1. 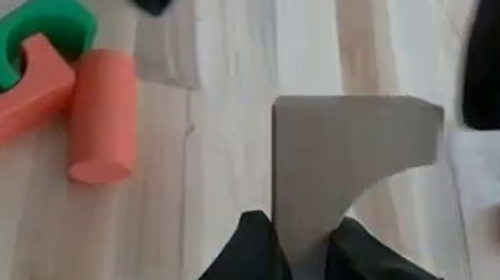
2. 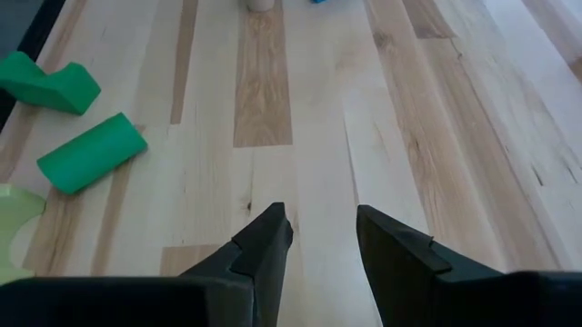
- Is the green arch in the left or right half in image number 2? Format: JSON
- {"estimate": "left"}
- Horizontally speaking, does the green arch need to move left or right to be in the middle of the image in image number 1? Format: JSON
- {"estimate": "right"}
